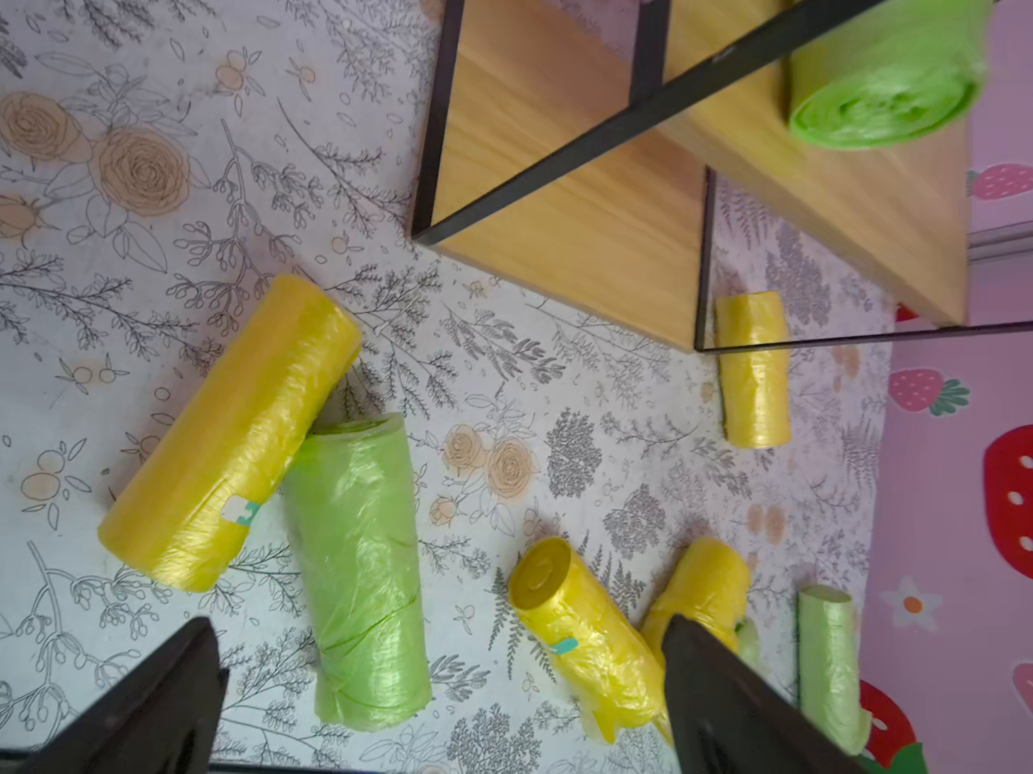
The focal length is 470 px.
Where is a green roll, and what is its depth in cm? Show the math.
Pixel: (351, 478)
Edges: (305, 584), (417, 567)
Span in the image = √((417 − 305)² + (584 − 567)²) = 113 px
True span ≈ 5.3 cm
Depth = focal length × true span ÷ span in the image = 470 × 5.3 ÷ 113 = 22.0 cm
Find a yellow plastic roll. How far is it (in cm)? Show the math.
Pixel: (177, 522)
Edges: (189, 402), (286, 471)
Span in the image = √((286 − 189)² + (471 − 402)²) = 119 px
True span ≈ 5.0 cm
Depth = focal length × true span ÷ span in the image = 470 × 5.0 ÷ 119 = 19.7 cm
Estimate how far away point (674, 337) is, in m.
0.406
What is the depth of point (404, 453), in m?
0.241
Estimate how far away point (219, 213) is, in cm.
23.9
